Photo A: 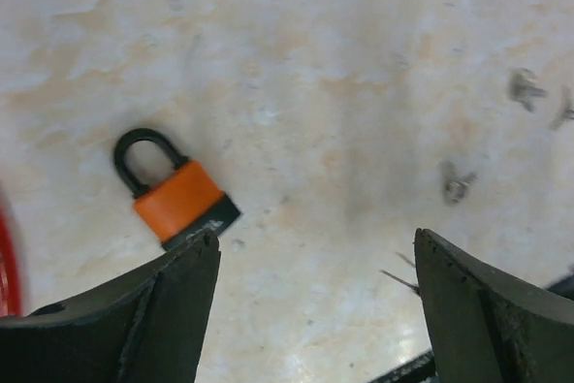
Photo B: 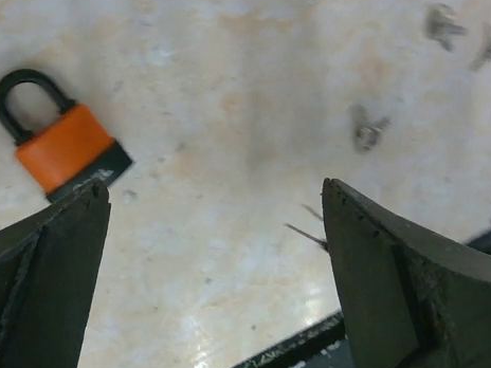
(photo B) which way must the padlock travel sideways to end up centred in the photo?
right
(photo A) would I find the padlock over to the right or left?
left
